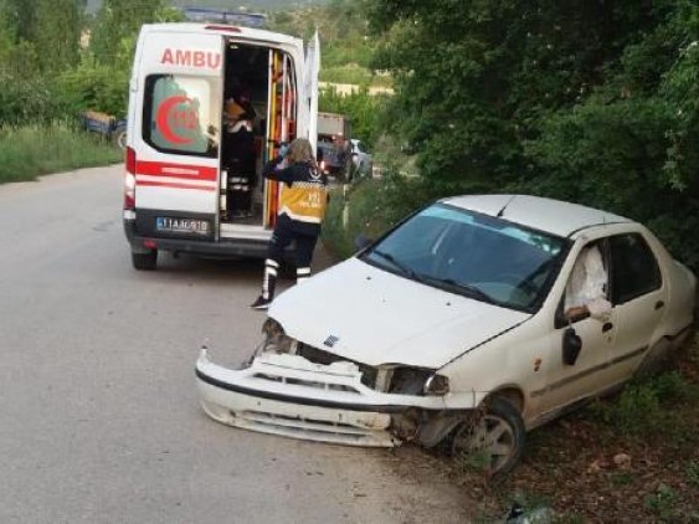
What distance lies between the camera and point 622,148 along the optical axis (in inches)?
336

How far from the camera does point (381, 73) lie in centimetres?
1231

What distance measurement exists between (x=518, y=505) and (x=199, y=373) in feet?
6.90

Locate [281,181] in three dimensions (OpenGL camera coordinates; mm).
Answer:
(-657, 771, -9533)

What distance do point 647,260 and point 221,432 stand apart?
11.6 feet

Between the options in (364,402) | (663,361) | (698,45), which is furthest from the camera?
(663,361)

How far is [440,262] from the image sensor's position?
680cm

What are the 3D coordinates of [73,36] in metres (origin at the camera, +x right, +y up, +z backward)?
(-18.08, 14.79, -65.40)

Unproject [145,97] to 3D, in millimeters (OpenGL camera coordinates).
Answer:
(-2172, 1756, -10611)

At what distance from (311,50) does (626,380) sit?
18.4ft

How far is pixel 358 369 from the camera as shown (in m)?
5.61

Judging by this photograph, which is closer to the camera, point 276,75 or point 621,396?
point 621,396

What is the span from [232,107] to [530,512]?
27.6 feet

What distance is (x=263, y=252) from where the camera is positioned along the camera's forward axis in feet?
35.7

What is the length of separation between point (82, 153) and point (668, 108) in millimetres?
28036

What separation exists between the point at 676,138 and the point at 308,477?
154 inches

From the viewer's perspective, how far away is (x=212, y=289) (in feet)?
35.0

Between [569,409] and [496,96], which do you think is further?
[496,96]

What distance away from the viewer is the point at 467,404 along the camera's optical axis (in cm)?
552

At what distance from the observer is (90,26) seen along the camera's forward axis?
70033 millimetres

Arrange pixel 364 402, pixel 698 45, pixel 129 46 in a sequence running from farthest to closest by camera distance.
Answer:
pixel 129 46
pixel 698 45
pixel 364 402

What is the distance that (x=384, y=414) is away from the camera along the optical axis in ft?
17.9
